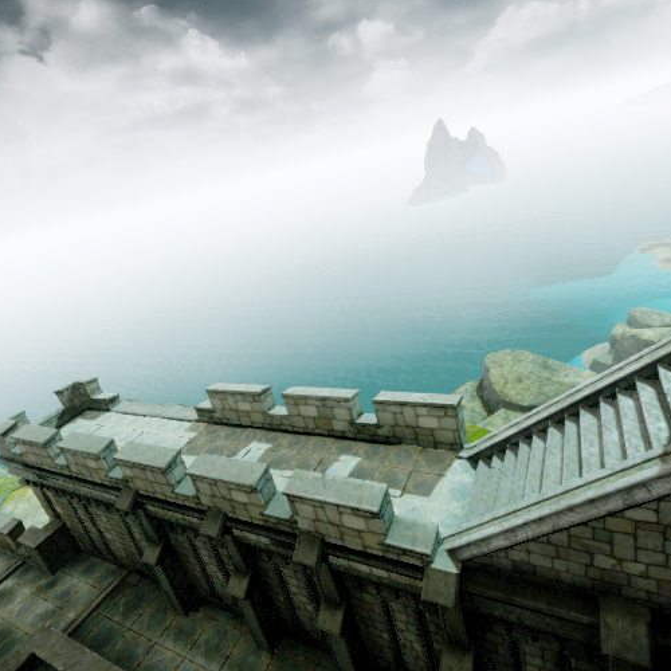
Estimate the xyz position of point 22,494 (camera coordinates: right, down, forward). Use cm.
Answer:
(-2921, 1475, 4078)

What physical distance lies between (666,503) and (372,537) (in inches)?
195

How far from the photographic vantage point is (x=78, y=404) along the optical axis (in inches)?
744

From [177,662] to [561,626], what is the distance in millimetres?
10980

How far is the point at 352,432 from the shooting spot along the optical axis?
12.5 meters

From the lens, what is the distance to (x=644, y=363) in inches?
313

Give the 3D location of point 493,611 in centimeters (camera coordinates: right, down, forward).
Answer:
(286, 498, 798)

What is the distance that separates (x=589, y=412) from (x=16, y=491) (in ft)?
164

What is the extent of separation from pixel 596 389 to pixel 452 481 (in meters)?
3.74

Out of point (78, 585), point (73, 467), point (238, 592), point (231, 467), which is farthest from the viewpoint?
point (78, 585)

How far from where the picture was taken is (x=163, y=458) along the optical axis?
11.6 m

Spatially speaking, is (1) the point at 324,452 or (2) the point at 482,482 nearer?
(2) the point at 482,482

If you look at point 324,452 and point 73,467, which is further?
point 73,467

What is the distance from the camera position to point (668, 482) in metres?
5.79

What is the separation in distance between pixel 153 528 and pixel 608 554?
11824 mm

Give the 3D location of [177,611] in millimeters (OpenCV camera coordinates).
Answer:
(-5105, 8903, 14309)

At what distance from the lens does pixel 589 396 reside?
8.65 meters

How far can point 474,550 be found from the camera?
7.96 metres

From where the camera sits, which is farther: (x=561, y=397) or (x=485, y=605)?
(x=561, y=397)

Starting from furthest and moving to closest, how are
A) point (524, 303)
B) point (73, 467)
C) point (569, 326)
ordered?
point (524, 303) → point (569, 326) → point (73, 467)

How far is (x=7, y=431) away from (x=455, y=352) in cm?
6720

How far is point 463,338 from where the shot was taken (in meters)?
76.0

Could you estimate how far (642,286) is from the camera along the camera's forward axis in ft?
222
